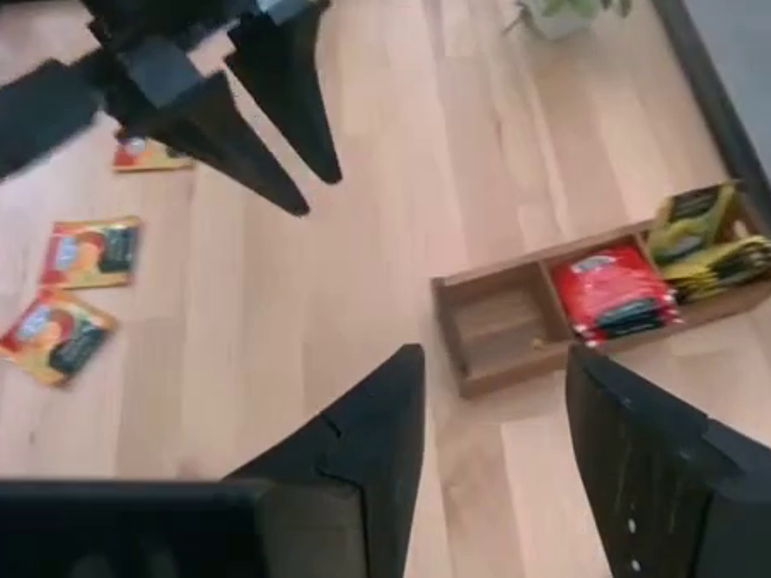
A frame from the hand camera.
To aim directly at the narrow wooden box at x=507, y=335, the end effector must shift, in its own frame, down.
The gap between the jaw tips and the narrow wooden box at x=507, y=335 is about 12.5 in.
